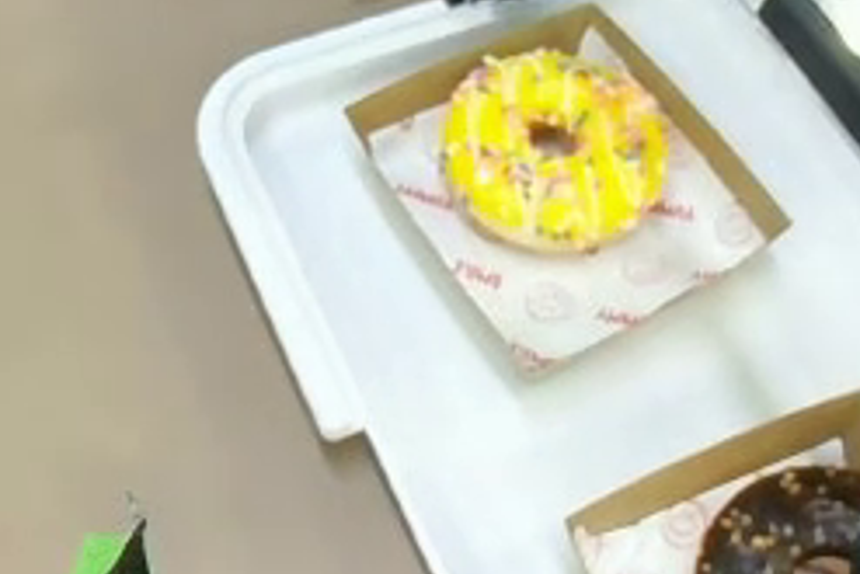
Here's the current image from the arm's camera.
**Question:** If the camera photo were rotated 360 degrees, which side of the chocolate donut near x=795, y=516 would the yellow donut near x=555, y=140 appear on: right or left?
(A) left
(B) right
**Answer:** (A) left

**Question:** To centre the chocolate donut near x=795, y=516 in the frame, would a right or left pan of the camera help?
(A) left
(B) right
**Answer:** (B) right

